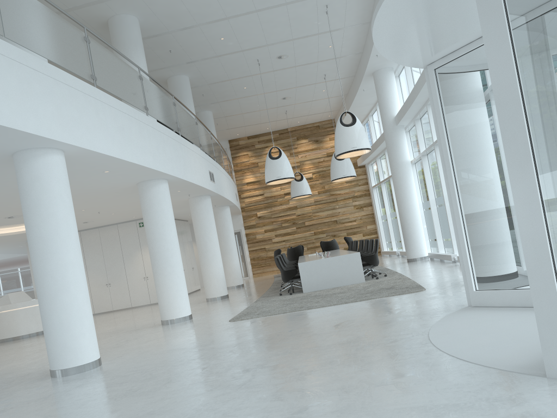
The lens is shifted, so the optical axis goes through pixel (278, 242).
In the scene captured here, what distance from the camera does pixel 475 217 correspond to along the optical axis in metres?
5.93

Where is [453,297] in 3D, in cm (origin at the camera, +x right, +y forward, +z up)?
(257, 708, -81)

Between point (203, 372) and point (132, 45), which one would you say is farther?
point (132, 45)

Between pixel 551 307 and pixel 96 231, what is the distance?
16.4 meters

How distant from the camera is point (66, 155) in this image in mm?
7171

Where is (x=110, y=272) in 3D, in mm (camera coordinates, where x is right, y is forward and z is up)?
(-6001, 17250, -1090)

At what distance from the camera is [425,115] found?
13727mm

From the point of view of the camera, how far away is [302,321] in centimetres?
745

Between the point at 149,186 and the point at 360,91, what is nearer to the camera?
the point at 149,186

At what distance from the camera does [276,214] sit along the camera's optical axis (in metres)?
22.9

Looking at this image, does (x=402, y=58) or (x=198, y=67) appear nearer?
(x=402, y=58)

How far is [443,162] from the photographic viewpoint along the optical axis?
621cm

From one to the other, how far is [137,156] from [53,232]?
258 centimetres

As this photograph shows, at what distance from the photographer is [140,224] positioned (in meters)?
17.1

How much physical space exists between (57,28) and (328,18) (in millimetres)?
7422

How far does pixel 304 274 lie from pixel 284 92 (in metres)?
8.58

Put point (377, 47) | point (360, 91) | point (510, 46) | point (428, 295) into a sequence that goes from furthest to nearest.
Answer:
point (360, 91) → point (428, 295) → point (377, 47) → point (510, 46)

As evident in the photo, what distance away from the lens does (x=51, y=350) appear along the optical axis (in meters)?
6.51

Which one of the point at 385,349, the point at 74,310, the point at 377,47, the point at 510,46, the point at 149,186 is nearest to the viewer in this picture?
the point at 510,46

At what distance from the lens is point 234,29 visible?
1192 cm

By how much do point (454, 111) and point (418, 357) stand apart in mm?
3259

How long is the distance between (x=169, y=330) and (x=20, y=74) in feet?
16.9

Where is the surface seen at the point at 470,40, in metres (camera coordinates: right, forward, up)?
(2.20, 5.52, 2.32)
